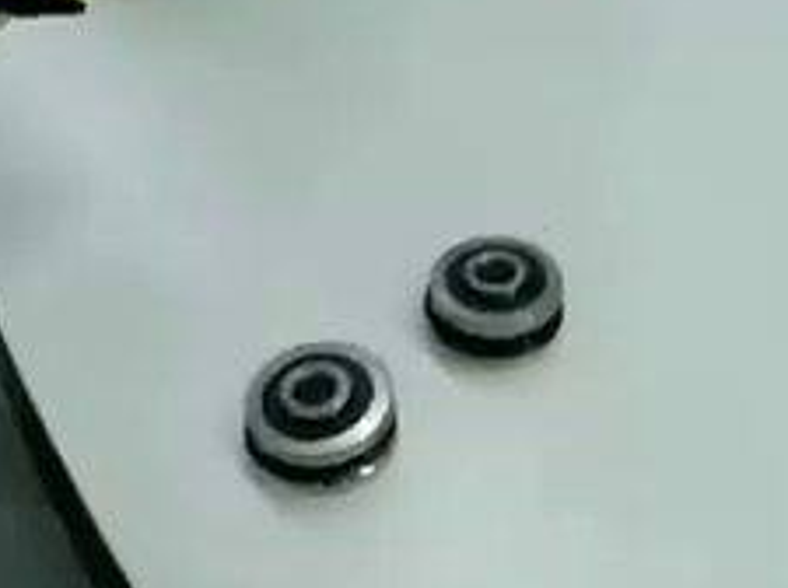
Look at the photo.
> Check whether the width of the round black-and-silver metal wheel at pixel 323,404 is under 8.9 cm.
yep
